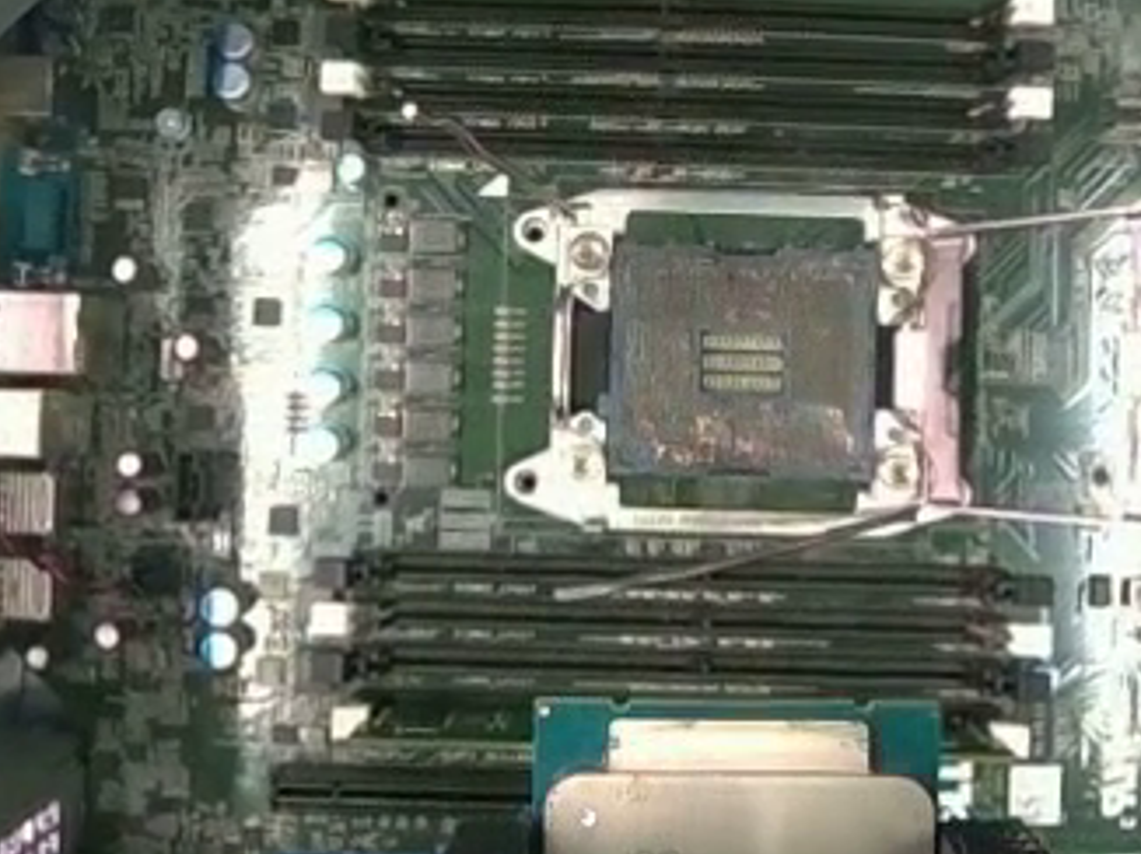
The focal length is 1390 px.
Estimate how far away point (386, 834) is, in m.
0.305
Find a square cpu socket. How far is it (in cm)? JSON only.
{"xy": [740, 351], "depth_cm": 30.9}
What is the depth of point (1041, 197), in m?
0.314
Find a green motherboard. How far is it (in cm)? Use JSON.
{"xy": [582, 327], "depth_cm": 31.0}
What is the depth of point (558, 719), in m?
0.148
